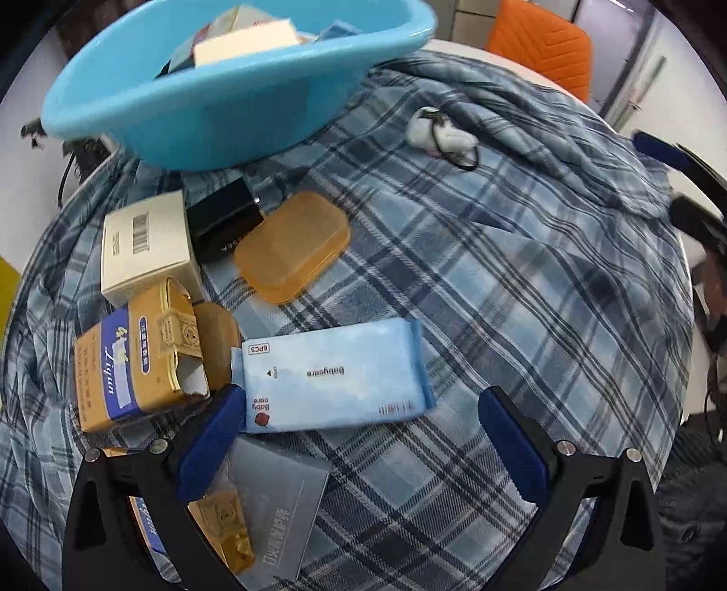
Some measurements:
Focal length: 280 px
Q: How far is the spot at (274, 124) from me, looking through this camera?
A: 0.137 m
Q: What's the length of the vector from the spot at (274, 124) to the spot at (462, 334)?
A: 0.163 m
Q: How far is the spot at (351, 290) from me, looking through this camera?
A: 0.144 m
Q: Say which is more distant from the camera: the spot at (377, 342) or the spot at (319, 325).
A: the spot at (319, 325)
Q: I want to know how far the spot at (165, 277) is from the camera.
A: 0.103 m
Q: Camera-to-spot at (462, 334) range?
A: 0.136 m
Q: Does the gap between the lens and the spot at (441, 265) exceed 0.4 m? Write 1 for yes and 0 for no.
A: 0
